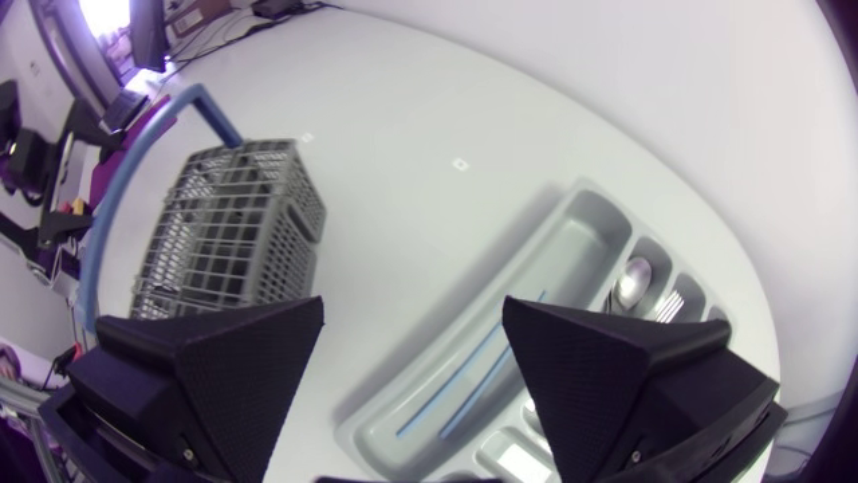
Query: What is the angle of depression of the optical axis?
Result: 63°.
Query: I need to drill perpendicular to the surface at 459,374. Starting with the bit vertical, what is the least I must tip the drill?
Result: 0°.
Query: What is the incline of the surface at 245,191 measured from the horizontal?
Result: 0°.
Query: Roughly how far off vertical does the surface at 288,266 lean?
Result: 1°.
